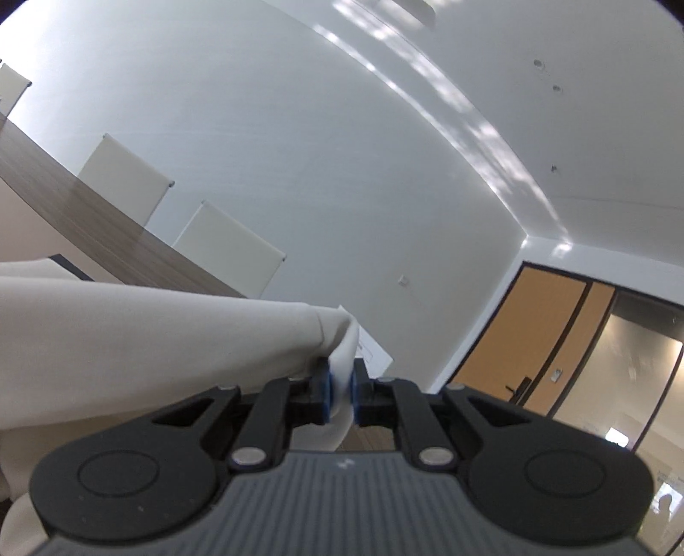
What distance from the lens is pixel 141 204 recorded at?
1010 millimetres

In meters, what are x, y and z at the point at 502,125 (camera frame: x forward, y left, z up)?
(2.173, -1.354, 1.397)

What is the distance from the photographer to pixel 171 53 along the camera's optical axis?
1.610 m

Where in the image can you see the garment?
(150, 342)

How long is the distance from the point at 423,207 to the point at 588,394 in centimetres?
227.2

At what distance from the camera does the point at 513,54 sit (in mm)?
1447

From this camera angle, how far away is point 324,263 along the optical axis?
8.043ft

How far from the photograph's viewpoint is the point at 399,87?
2.297 metres

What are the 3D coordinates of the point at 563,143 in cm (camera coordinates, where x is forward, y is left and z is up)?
(185.9, -173.6, 116.2)

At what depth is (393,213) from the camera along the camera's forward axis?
8.474 feet

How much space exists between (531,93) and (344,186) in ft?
5.363

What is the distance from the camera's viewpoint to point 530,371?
2.637 meters

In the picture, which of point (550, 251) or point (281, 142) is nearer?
point (281, 142)

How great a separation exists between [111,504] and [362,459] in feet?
0.173

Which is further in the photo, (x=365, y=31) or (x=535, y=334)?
(x=535, y=334)

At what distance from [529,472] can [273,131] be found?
240.9cm

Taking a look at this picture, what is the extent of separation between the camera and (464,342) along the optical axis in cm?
327.5

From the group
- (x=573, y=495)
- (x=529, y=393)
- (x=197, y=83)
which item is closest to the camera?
(x=573, y=495)
